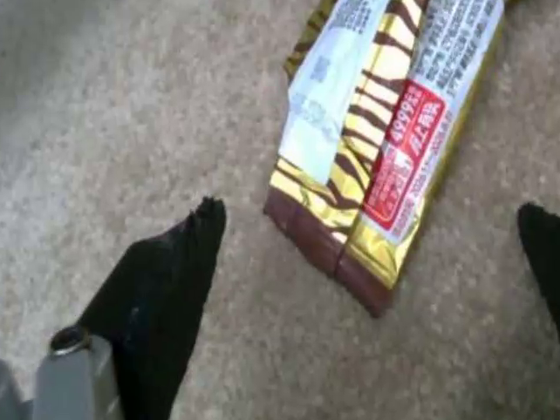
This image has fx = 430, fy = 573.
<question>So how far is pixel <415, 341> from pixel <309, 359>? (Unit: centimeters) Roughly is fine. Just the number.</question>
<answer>3</answer>
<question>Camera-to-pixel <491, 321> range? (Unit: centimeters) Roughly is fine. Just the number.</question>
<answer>11</answer>
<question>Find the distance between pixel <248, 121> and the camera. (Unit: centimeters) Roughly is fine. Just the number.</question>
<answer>17</answer>
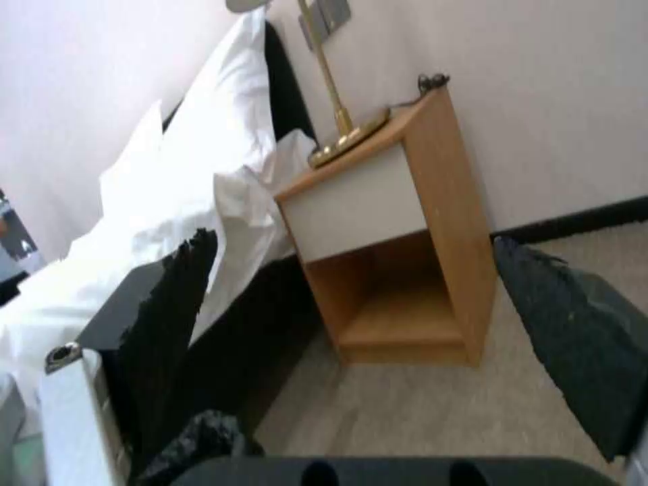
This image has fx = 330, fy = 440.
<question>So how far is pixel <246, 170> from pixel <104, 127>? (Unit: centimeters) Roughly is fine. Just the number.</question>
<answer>130</answer>
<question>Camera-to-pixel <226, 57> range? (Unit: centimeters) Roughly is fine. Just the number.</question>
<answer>111</answer>
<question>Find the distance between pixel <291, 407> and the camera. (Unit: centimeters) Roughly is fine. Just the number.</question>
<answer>97</answer>
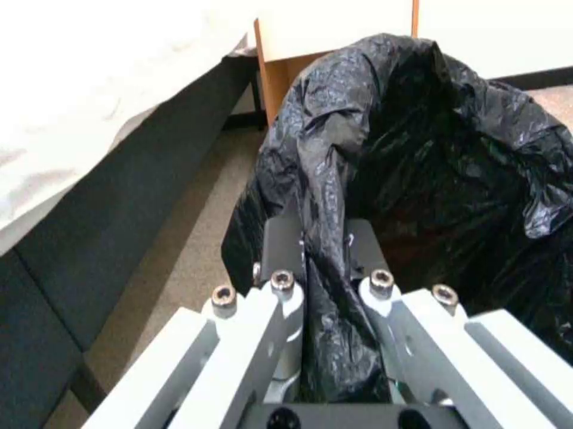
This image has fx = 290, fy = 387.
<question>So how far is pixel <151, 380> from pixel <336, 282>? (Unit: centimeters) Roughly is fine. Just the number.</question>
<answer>6</answer>
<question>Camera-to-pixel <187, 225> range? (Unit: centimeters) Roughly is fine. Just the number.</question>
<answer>84</answer>
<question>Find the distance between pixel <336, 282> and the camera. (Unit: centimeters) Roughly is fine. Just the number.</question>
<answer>10</answer>
